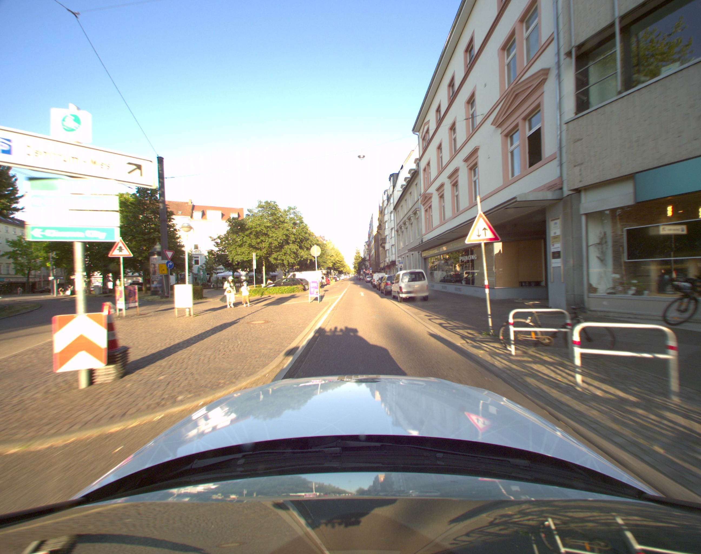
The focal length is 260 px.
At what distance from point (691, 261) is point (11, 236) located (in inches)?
4596

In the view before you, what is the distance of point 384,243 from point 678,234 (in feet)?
163

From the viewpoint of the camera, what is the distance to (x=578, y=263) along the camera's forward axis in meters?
7.95

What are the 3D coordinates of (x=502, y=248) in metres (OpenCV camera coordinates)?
(7.07, -1.30, 12.61)

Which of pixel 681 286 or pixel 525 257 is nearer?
pixel 681 286

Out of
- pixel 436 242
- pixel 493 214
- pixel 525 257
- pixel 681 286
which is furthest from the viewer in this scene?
pixel 436 242

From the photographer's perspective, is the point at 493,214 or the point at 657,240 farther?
the point at 493,214

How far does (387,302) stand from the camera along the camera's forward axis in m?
15.2

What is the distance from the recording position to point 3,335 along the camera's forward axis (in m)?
8.34

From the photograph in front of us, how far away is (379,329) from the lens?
7565mm

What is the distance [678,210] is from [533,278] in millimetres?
5238

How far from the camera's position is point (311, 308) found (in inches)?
487

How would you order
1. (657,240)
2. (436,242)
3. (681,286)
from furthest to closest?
(436,242)
(657,240)
(681,286)

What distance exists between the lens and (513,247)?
1248cm

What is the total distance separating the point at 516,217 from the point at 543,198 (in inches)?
98.4

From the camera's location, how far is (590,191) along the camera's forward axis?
24.5 feet

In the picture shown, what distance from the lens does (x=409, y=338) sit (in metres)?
6.42

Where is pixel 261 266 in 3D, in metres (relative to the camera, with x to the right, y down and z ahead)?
(-12.13, -1.11, 34.07)

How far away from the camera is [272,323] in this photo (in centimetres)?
862

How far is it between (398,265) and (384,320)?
3270 centimetres

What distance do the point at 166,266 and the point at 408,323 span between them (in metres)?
19.4

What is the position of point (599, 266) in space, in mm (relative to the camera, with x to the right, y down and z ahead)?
(7209, -258, 7758)

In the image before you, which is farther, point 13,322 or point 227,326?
point 13,322
